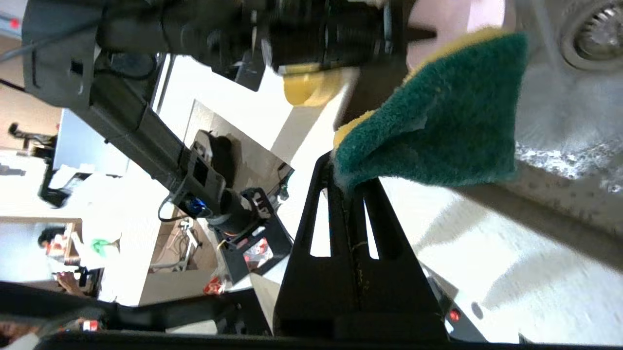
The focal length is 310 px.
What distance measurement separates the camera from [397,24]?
31.9cm

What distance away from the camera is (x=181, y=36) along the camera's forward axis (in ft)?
1.068

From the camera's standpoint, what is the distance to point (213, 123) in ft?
9.869

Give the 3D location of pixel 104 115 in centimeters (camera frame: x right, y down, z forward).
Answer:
(-26.6, -7.7, 40.1)

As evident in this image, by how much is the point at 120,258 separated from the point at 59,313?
5.348ft

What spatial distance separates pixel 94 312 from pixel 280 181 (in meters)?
1.848

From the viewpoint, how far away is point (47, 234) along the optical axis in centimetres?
434.7

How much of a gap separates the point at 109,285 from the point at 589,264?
6.451ft

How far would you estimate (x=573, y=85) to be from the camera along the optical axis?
46.5 cm

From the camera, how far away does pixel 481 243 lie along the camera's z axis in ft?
1.143

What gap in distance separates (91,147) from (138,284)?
0.759 m

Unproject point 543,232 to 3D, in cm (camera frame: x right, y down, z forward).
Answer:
(23.2, 5.7, 31.0)

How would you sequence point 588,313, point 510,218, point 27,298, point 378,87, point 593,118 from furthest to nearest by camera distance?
point 378,87 > point 593,118 > point 510,218 > point 588,313 > point 27,298

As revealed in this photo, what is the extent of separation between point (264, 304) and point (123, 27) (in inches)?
13.26

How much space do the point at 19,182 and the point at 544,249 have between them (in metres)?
3.707

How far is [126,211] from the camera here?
1645 mm

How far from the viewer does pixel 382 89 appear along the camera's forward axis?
593 mm

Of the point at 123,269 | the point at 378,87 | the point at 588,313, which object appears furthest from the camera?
the point at 123,269

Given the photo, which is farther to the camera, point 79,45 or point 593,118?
point 593,118

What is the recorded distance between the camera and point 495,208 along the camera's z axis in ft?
1.127

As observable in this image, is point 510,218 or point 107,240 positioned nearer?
point 510,218

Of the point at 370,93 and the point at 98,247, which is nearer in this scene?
the point at 370,93

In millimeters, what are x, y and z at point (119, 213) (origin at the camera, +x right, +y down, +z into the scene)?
(-1007, 200, 1635)
